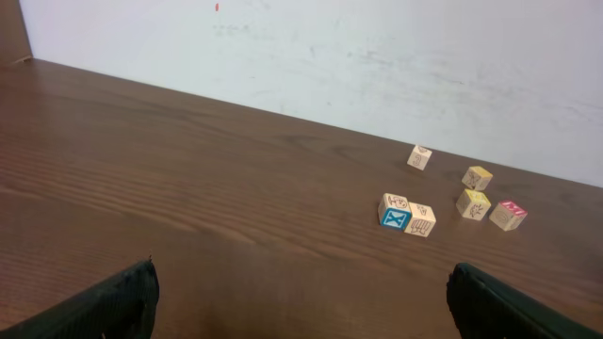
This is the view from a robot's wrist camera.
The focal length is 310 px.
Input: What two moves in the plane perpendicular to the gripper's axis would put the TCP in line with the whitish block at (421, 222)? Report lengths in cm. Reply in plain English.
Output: To line the gripper up with the whitish block at (421, 222) in its own frame, it should move 14.3 cm to the right and 14.9 cm down.
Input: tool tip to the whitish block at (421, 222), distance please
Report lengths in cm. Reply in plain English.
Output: The separation between the fingertips and the whitish block at (421, 222) measures 31.3 cm.
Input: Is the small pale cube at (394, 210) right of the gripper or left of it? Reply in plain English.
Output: Relative to the gripper, the small pale cube at (394, 210) is on the right.
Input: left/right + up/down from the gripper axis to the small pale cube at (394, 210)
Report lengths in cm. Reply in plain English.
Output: In the end effector's frame, pointing the fingers straight at the small pale cube at (394, 210) calls for a shift of 11.0 cm to the right and 13.6 cm down.
